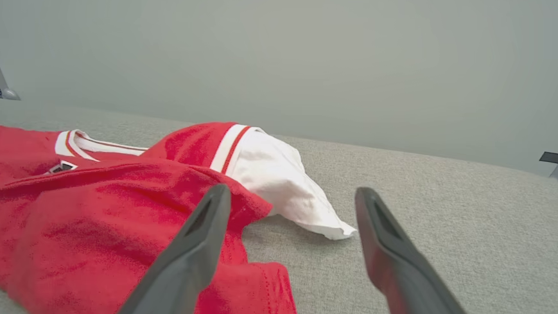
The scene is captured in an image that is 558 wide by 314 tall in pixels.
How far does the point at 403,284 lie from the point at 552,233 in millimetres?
311

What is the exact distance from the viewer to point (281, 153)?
23.8 cm

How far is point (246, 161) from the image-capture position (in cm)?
23.3

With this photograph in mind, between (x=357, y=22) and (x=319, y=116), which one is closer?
(x=357, y=22)

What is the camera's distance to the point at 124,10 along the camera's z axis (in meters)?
0.563

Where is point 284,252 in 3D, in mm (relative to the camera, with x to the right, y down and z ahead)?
(4, 71, 230)

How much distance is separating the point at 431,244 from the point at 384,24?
1.215ft

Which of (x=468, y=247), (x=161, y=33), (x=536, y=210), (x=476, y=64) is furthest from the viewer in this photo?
(x=161, y=33)

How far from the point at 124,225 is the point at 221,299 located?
68mm

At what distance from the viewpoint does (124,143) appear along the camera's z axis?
33.9cm

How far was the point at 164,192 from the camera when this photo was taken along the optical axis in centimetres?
19.5

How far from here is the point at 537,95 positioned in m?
0.503

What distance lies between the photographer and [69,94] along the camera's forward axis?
69.3 centimetres

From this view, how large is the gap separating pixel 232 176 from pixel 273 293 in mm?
88

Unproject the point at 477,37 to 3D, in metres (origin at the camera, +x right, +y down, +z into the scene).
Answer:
(0.302, -0.182, 0.476)

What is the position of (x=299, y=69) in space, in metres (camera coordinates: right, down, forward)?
(0.036, -0.154, 0.558)

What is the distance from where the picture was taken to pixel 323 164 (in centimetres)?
34.4

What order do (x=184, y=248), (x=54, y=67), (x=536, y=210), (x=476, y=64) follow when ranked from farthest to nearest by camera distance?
(x=54, y=67) → (x=476, y=64) → (x=536, y=210) → (x=184, y=248)

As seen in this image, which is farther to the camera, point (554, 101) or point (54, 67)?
point (54, 67)

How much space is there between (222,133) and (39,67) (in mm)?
656

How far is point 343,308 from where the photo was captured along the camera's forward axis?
0.197 m

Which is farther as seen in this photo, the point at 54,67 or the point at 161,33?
the point at 54,67

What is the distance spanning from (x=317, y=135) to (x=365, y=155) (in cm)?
25.1
